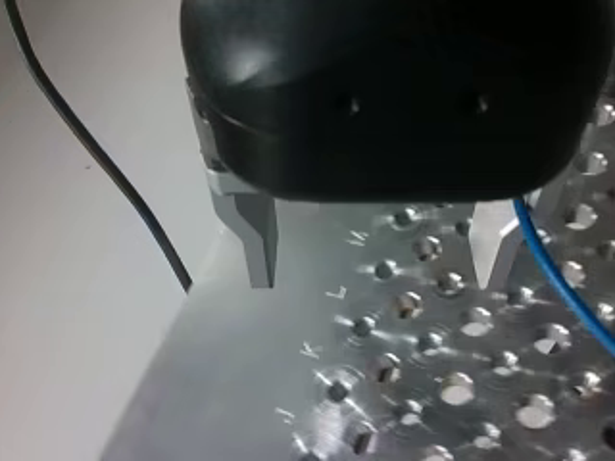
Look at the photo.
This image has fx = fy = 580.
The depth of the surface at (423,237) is 18.1 centimetres.
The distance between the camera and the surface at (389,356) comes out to 16.3 centimetres.
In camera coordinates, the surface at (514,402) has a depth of 14.7 centimetres.
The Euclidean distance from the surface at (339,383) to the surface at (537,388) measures 5.3 centimetres.
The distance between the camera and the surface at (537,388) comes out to 14.7 centimetres.
